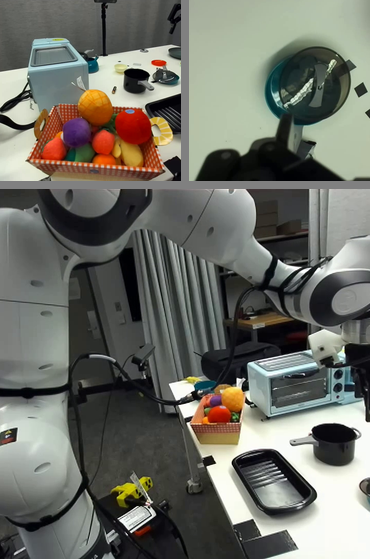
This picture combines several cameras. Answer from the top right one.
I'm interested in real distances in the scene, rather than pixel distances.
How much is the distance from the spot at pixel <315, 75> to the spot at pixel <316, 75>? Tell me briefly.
About 1 millimeter apart.
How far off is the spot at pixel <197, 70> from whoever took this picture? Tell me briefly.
It's roughly 391 millimeters from the lens.
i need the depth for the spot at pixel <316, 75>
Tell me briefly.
About 365 millimeters.
